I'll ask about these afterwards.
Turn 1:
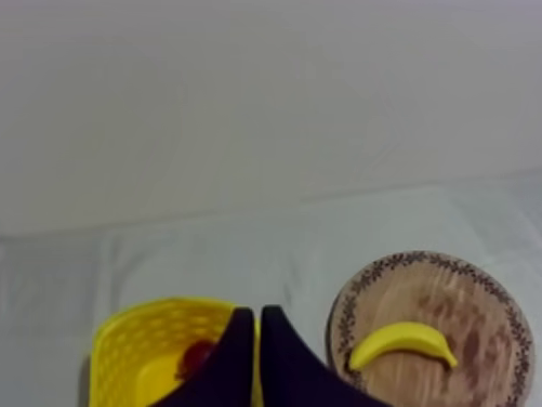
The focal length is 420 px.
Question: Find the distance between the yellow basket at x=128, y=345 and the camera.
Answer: Its depth is about 0.443 m.

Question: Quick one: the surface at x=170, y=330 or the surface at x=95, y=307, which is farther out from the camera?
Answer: Probably the surface at x=95, y=307.

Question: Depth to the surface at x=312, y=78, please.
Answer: 0.591 m.

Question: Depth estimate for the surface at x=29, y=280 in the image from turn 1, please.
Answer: 0.601 m or so.

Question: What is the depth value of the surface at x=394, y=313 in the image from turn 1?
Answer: That's 0.571 m.

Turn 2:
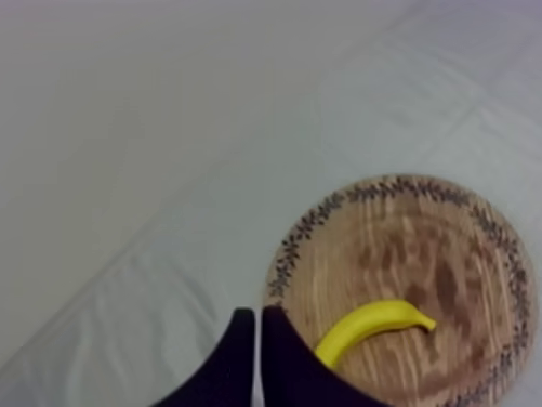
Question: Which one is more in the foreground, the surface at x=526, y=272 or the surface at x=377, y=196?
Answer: That's the surface at x=526, y=272.

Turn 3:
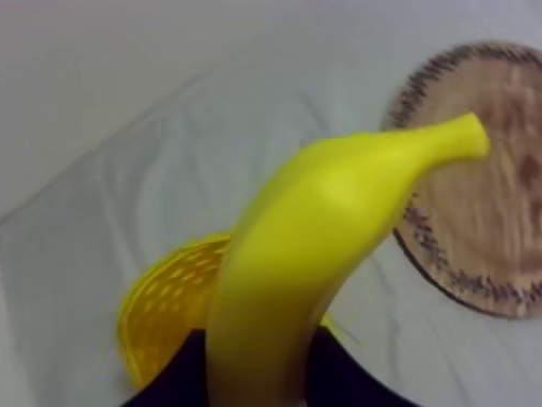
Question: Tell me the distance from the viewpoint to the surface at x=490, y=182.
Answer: 0.420 m, roughly.

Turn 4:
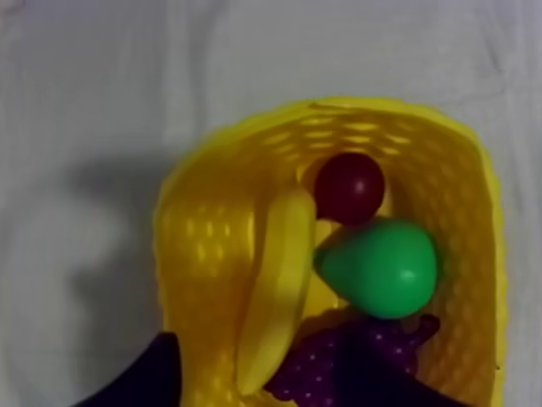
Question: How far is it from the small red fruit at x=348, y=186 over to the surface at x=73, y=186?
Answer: Approximately 0.252 m.

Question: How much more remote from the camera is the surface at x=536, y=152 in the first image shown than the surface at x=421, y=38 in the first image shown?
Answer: The gap is 0.193 m.

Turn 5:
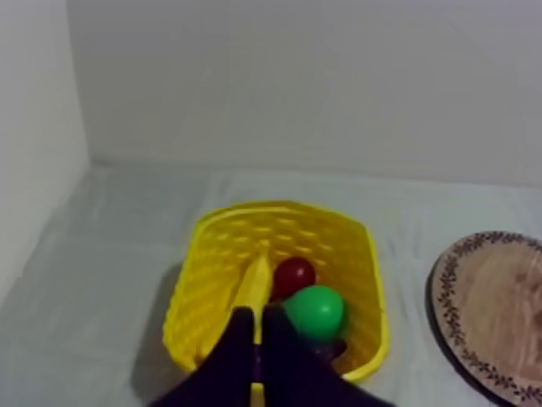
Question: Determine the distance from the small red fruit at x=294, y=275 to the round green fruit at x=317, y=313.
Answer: Roughly 0.073 m.

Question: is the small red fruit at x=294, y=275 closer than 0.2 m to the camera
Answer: Nope.

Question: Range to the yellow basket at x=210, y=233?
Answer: The depth is 0.433 m.

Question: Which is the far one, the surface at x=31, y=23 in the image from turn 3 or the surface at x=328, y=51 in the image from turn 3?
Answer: the surface at x=328, y=51 in the image from turn 3

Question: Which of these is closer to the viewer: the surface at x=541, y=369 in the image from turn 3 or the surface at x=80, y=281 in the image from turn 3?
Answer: The closer one is the surface at x=541, y=369 in the image from turn 3.

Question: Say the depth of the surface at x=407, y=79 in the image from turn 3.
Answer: The camera is 0.475 m from the surface at x=407, y=79 in the image from turn 3.

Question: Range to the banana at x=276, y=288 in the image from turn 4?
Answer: 0.266 m from the camera.

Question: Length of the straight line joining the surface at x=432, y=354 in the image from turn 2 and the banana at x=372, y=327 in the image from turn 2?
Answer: My estimate is 0.079 m.

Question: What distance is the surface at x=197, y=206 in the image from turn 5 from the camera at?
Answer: 0.617 m from the camera.

